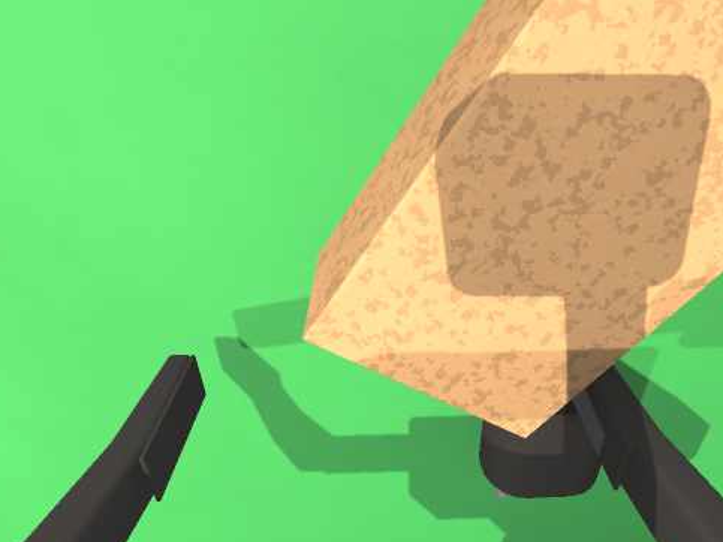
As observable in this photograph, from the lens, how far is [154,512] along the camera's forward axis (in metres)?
0.19

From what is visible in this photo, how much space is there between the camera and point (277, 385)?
148 millimetres

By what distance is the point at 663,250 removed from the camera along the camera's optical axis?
0.08m

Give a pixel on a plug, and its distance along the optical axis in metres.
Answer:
(541, 458), 0.127 metres

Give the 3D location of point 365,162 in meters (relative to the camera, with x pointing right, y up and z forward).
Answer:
(0.001, 0.025, 0.108)

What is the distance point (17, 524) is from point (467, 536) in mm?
175

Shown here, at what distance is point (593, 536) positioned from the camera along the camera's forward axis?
0.19 metres

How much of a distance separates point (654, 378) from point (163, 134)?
15.5 cm

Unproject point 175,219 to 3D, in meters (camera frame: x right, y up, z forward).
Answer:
(-0.045, 0.013, 0.118)

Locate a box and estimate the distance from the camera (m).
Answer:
(603, 147), 0.070 m

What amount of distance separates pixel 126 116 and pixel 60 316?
0.06 m

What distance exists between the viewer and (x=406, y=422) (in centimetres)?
15.7

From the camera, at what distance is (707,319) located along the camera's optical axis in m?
0.13

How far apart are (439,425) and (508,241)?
96mm

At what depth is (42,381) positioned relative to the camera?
14.9 cm

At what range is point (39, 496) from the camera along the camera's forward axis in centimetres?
18.1
